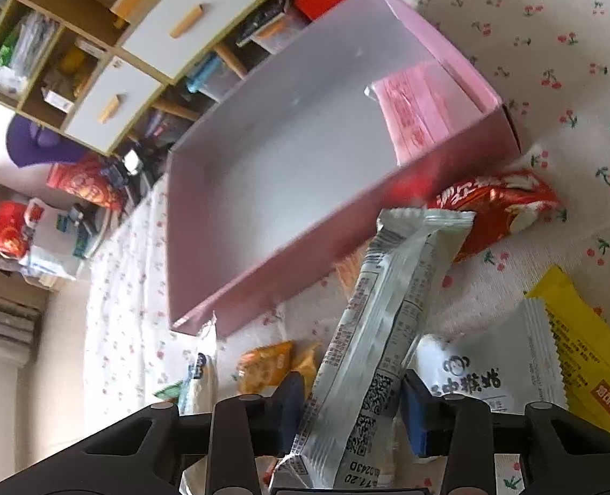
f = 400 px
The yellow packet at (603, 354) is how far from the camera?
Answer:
11.8cm
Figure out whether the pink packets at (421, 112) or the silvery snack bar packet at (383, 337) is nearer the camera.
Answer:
the silvery snack bar packet
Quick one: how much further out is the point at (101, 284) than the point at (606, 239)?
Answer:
38.0cm
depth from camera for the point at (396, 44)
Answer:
29.3cm
